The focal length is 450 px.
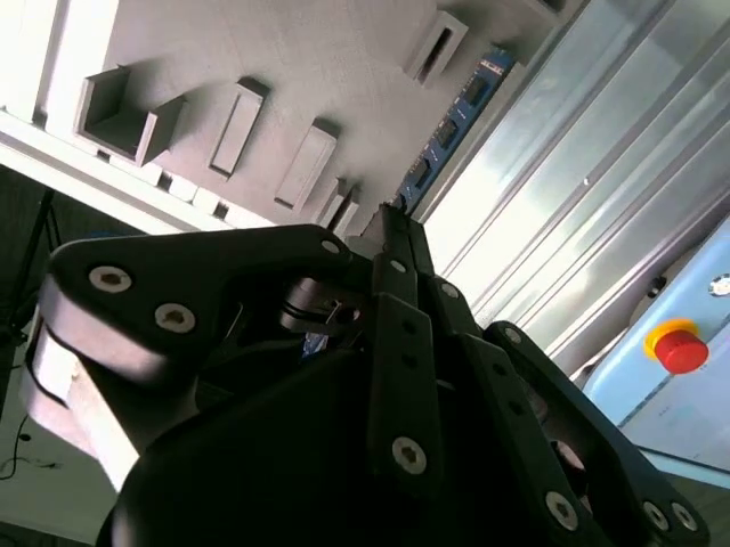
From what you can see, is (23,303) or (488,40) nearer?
(488,40)

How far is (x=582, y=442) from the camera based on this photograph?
0.328ft

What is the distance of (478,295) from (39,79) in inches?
12.47

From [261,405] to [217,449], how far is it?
11 millimetres

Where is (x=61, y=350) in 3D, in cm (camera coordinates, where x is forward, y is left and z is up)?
(7.4, 5.0, -1.3)

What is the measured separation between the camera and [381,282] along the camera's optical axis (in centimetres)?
11.1

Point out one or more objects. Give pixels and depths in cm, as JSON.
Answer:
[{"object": "red stop button", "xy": [681, 348], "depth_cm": 29.1}, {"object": "grey holder block", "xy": [237, 129], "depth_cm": 26.1}]

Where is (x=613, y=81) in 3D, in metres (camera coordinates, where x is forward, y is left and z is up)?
(0.261, -0.146, 0.110)

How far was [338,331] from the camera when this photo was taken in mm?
114

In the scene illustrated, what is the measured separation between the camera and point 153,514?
0.166 feet

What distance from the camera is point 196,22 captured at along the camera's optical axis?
0.240 metres

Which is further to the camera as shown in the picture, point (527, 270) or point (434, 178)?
point (527, 270)

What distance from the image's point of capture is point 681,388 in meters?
0.342

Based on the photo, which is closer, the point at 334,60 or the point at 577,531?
the point at 577,531

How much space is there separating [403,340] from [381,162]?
0.206 m

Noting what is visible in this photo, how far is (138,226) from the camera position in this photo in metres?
0.310

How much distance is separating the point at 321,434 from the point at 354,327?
4.5 centimetres

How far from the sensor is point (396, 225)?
14.8 centimetres
